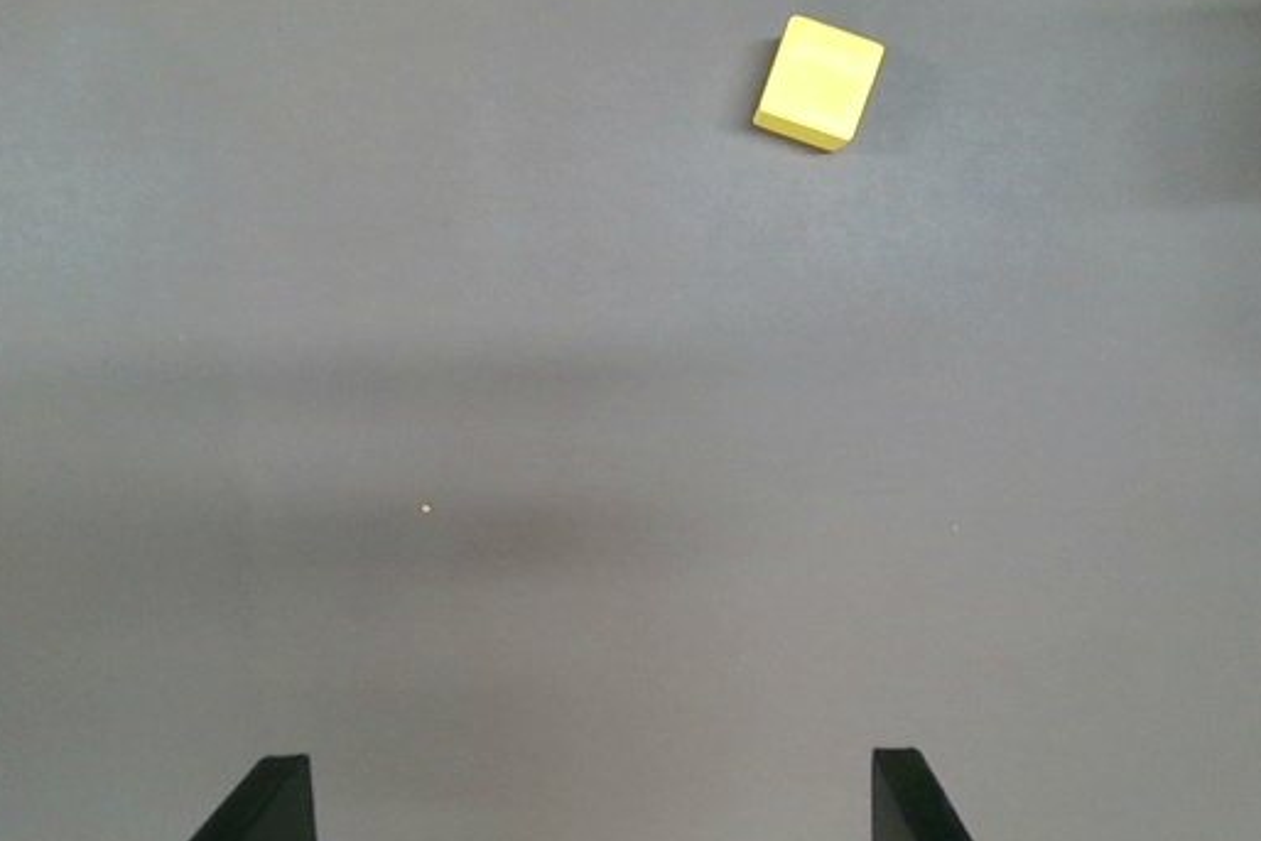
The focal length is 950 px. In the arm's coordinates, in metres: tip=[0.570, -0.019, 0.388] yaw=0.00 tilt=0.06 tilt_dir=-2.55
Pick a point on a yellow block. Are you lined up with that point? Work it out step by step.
Yellow block: pixel (827, 64)
Going straight down, the gripper lands at: (666, 422)
Gap right in the image ≈ 0.086 m
Gap up in the image ≈ 0.188 m
Image right, in the arm's axes = (cos(yaw), sin(yaw)) = (cos(0.00), sin(0.00)) = (1.000, 0.000)
Image up, in the arm's axes = (-sin(yaw), cos(yaw)) = (0.000, 1.000)
Move = gap right × image right + gap up × image up = 0.086 × (1.000, 0.000) + 0.188 × (0.000, 1.000) = (0.086, 0.188) m
New position = tip + move = (0.570, -0.019) + (0.086, 0.188) = (0.656, 0.169) m
Distance to move = √(0.086² + 0.188²) = 0.207 m
Lined up (within 0.02 m)? 0.207 ≥ 0.02, so no
